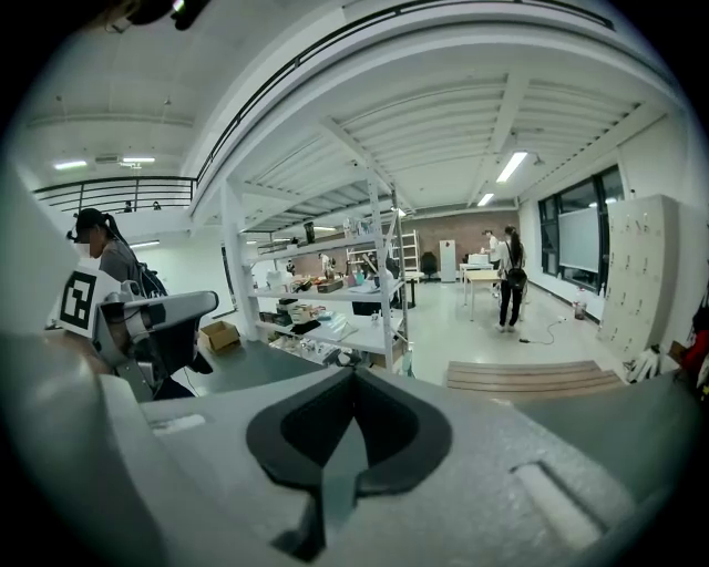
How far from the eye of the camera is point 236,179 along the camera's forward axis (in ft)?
6.106

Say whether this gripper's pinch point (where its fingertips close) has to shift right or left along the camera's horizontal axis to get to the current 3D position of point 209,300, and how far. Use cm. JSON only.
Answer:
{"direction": "left", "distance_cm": 15.3}

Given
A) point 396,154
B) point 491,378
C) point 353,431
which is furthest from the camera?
point 396,154

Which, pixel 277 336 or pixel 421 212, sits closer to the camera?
pixel 277 336

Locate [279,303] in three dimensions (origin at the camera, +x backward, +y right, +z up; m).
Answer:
(-2.246, -1.077, -0.269)

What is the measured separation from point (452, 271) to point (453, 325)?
11.326 ft

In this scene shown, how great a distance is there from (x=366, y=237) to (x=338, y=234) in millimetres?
5162

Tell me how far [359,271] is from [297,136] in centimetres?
185.6

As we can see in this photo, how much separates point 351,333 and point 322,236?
203.15 inches

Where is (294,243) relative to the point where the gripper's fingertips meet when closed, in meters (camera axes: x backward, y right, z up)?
(-1.389, -0.572, 0.447)

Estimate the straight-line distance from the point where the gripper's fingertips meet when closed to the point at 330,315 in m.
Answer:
1.896

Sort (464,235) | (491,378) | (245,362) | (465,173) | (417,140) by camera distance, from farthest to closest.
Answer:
(464,235), (465,173), (417,140), (245,362), (491,378)

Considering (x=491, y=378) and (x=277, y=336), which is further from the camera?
(x=277, y=336)

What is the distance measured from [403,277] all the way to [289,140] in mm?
2157

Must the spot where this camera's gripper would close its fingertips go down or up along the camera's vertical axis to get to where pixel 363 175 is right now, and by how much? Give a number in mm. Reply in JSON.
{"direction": "up", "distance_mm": 773}

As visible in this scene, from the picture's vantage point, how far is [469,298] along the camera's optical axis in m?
3.619

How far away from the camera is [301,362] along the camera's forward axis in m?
1.593

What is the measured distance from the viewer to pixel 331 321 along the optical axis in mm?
1848

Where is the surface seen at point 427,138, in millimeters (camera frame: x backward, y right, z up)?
(-1816, 1004, 2062)

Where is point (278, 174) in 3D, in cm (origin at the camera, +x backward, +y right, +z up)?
(-237.1, -129.5, 185.8)

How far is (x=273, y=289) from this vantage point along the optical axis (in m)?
1.818

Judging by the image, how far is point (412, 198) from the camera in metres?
4.367

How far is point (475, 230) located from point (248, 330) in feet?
20.365

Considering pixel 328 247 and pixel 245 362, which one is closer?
pixel 328 247

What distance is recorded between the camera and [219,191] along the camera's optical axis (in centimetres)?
200.5

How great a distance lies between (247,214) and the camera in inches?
151.16

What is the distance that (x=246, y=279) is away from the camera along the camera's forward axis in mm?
2038
